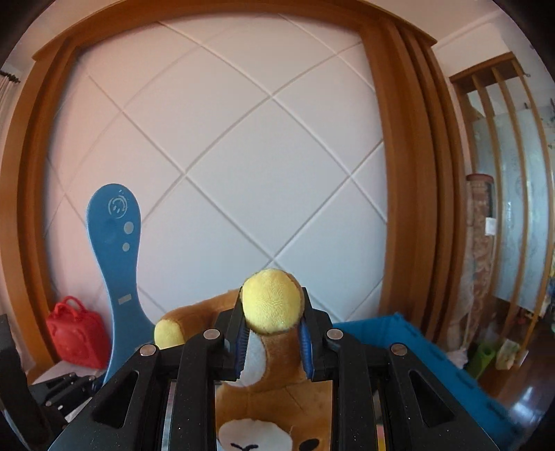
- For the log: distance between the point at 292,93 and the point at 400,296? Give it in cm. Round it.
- 87 centimeters
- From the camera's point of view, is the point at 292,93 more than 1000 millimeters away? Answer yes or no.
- no
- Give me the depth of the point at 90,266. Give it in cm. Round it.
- 61 centimeters
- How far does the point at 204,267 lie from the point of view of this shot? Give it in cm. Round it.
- 69 centimeters
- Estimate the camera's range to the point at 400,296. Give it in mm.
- 700 millimeters
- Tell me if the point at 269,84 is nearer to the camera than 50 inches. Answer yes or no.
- yes
